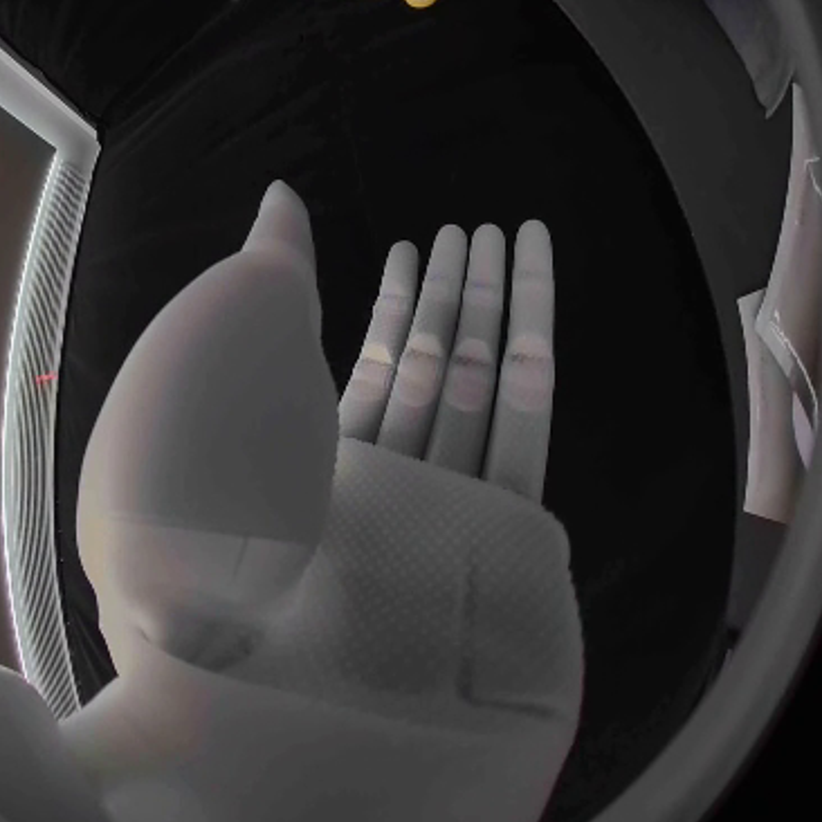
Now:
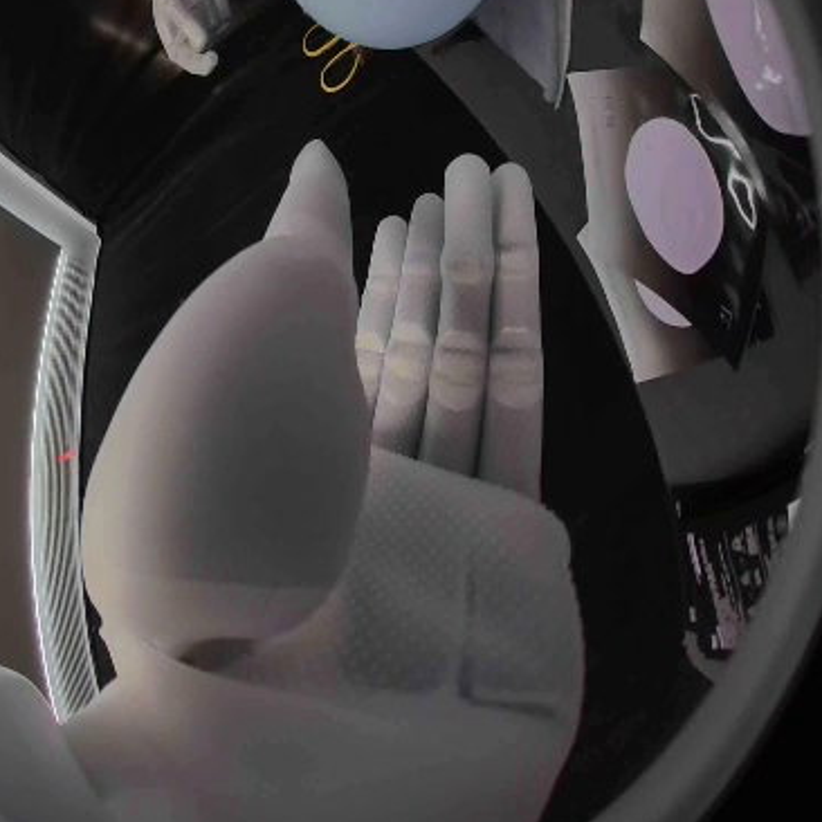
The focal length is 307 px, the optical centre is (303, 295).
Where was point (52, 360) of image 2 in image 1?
[37, 272]
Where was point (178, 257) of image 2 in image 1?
[180, 174]
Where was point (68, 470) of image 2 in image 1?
[46, 395]
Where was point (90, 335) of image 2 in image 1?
[80, 248]
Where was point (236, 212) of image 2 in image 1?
[252, 132]
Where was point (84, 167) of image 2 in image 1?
[87, 64]
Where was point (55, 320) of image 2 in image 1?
[42, 228]
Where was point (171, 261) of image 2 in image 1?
[172, 178]
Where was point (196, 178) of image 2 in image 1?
[210, 88]
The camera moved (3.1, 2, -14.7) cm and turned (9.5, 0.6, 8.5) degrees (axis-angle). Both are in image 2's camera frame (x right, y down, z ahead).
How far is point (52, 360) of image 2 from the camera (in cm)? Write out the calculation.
Match in image 1: (37, 272)
Lens distortion: too large to triangulate
Estimated depth ≈ 120.0 cm
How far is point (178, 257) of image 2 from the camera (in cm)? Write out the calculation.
Match in image 1: (180, 174)
Lens distortion: too large to triangulate
Estimated depth ≈ 113.3 cm
